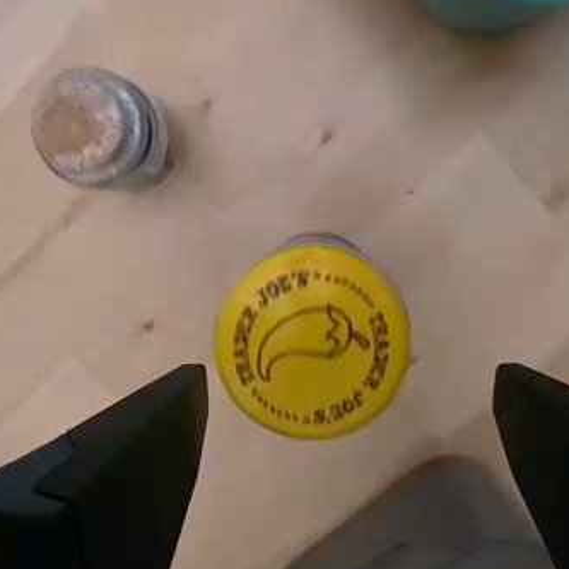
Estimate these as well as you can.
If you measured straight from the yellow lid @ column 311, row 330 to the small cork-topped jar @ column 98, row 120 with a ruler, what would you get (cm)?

about 10.4 centimetres

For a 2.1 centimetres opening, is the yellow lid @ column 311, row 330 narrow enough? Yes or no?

no

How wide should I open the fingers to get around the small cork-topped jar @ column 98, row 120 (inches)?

about 1.8 inches

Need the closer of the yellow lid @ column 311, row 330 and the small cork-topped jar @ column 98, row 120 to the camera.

the yellow lid

